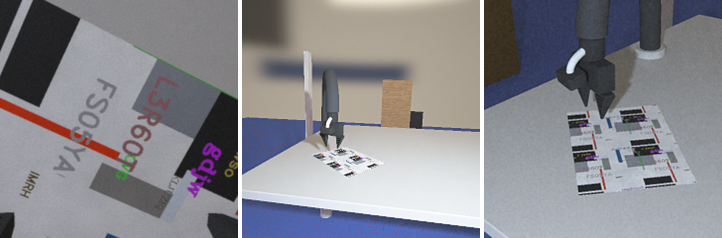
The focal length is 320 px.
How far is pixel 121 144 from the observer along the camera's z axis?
146 mm

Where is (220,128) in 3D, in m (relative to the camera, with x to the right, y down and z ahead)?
(0.046, 0.004, 0.151)

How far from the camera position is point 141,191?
0.153 meters

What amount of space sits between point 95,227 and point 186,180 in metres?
0.049

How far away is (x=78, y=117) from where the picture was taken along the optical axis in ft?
0.461

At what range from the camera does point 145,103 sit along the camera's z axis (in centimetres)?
14.3

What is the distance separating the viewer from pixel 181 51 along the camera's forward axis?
141 millimetres

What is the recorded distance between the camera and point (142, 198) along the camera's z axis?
0.154 m

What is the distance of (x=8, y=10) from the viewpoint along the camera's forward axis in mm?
127

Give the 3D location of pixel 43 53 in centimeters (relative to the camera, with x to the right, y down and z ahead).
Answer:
(-3.2, -2.7, 13.2)

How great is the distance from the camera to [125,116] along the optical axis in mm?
143

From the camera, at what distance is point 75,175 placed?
14.7cm

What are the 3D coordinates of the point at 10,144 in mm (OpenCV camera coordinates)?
(-48, 12, 139)
